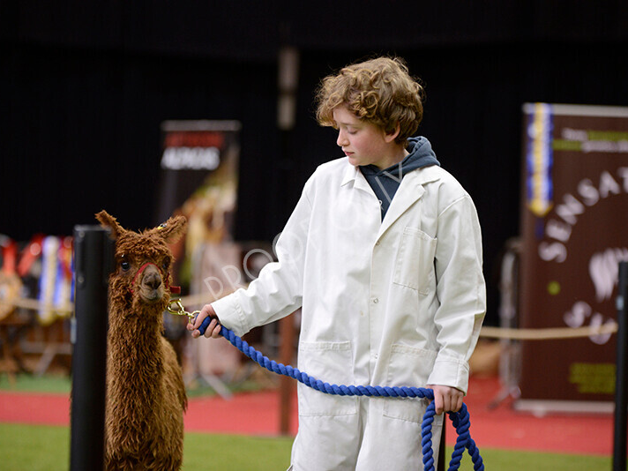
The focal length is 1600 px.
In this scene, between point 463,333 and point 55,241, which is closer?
point 463,333

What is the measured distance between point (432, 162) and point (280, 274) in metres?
0.49

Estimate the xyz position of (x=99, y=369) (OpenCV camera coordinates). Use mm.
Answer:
(-462, 288, 3441)

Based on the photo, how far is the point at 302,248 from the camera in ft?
13.9

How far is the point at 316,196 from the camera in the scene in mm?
4156

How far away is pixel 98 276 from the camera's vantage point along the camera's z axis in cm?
340

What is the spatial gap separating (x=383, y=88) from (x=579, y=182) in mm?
8574

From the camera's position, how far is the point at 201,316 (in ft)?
13.3

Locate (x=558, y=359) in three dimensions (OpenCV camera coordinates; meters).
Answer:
(1.86, 0.94, 12.14)

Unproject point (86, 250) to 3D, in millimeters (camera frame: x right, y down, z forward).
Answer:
(-479, 31, 3370)

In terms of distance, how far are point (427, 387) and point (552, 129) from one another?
28.1ft

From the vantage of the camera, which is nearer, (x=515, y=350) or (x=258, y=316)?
(x=258, y=316)

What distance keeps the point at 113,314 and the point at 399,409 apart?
0.90 meters

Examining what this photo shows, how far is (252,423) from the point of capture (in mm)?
11148

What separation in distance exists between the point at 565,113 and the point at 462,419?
8479 millimetres

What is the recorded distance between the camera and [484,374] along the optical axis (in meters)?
17.2

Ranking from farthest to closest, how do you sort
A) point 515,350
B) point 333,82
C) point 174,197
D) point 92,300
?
1. point 174,197
2. point 515,350
3. point 333,82
4. point 92,300

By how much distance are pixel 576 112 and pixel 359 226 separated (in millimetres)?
8519

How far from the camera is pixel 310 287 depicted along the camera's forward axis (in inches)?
159

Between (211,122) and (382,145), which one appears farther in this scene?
(211,122)

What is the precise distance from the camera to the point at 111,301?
4257mm

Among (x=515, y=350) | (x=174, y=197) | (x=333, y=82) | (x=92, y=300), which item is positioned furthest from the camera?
(x=174, y=197)

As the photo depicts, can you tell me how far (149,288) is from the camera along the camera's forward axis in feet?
13.4
